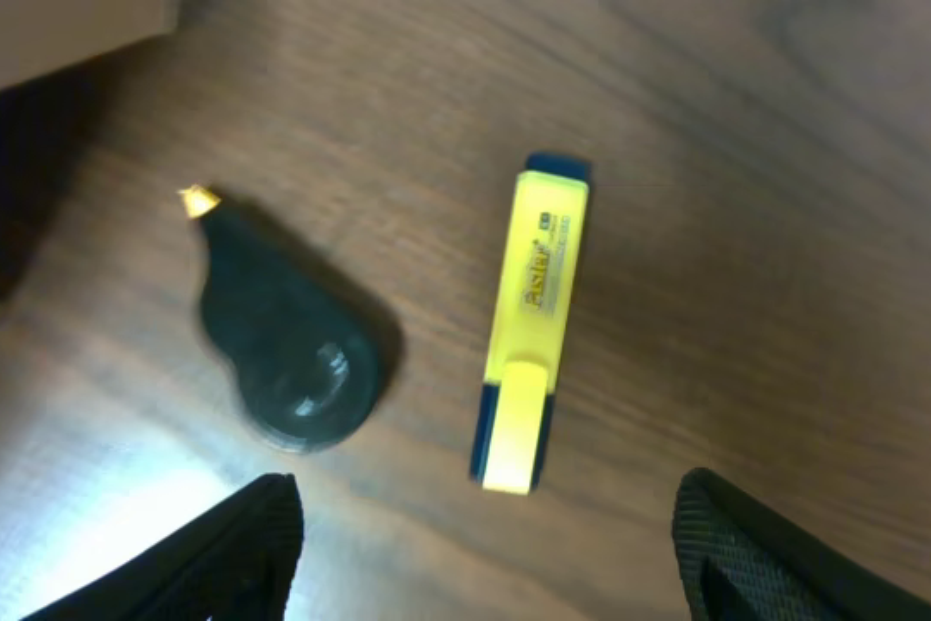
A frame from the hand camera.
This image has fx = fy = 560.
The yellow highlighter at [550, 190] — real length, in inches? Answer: Approximately 4.7 in.
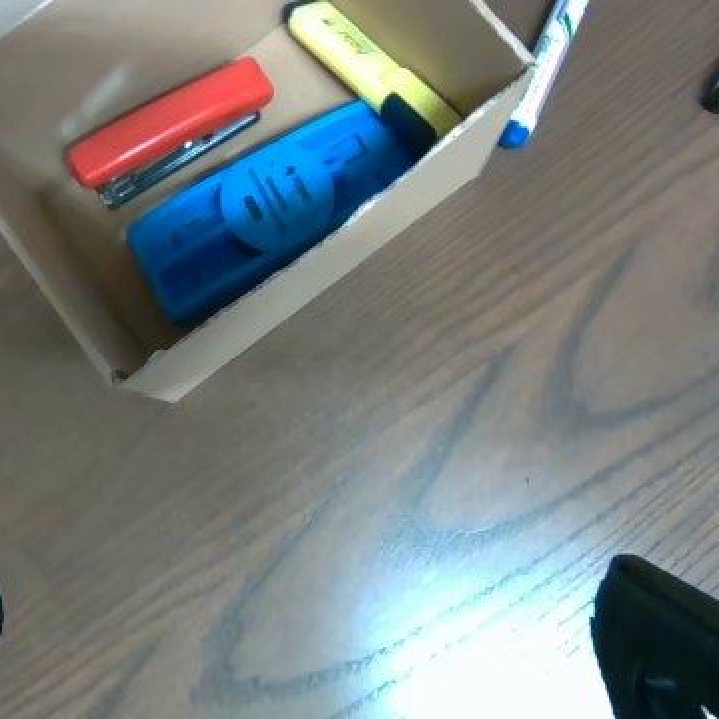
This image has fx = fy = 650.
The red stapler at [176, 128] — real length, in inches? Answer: Approximately 4.0 in.
